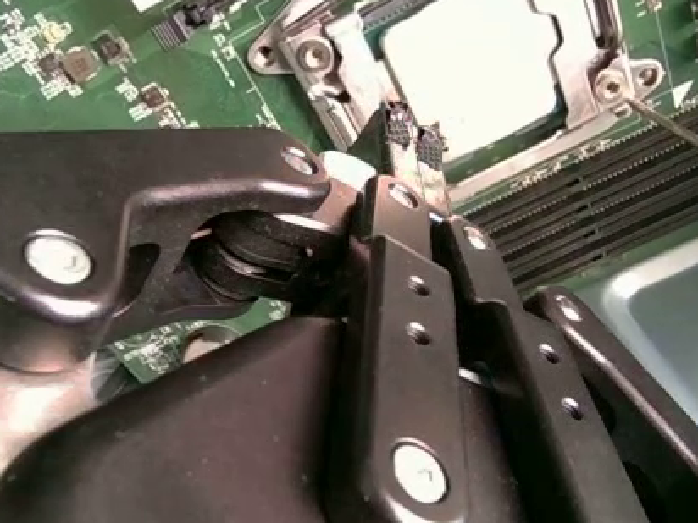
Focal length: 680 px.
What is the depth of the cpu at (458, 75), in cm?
17.2
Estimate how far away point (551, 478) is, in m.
0.082
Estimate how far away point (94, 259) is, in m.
0.079
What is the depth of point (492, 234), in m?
0.214
